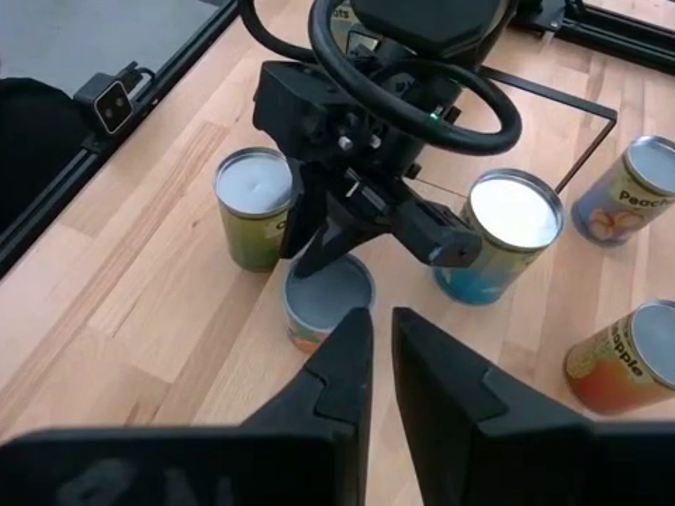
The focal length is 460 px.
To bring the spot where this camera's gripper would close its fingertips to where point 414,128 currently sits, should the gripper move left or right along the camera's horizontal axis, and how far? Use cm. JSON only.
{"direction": "right", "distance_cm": 1.9}

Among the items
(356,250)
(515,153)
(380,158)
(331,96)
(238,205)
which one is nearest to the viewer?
(331,96)

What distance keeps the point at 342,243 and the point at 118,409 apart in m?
0.230

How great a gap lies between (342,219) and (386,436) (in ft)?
0.530

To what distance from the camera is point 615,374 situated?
1.130 feet

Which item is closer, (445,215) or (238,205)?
(445,215)

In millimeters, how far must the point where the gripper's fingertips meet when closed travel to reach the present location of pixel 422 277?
290

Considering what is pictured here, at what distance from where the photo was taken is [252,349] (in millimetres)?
350

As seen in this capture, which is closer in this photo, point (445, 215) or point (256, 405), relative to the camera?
point (445, 215)

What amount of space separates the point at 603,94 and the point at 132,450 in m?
0.717

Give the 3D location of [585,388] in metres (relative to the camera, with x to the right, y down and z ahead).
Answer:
(0.209, 0.114, 0.382)

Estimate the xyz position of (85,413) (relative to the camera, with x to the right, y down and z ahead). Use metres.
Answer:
(-0.199, 0.127, 0.359)

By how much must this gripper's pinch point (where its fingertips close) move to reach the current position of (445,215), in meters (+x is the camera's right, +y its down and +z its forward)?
(0.046, -0.038, 0.135)

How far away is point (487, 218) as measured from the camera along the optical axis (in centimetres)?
31.0

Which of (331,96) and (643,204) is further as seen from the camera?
(643,204)

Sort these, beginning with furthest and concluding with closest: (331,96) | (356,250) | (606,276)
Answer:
(606,276), (356,250), (331,96)

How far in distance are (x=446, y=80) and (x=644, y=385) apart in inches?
10.28

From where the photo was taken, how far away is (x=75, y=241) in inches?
17.04

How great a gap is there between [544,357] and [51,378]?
1.390 feet

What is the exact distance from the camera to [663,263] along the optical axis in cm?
47.7

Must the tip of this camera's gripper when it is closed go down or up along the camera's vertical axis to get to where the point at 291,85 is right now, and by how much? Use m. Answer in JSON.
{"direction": "up", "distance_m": 0.107}

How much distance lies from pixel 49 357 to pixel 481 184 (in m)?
0.372

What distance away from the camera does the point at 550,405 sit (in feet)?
0.203

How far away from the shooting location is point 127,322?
39.7cm

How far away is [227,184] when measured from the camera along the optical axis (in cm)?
36.3

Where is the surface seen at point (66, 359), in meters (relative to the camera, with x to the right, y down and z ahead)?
(-0.225, 0.088, 0.379)

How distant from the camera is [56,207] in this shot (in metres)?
0.449
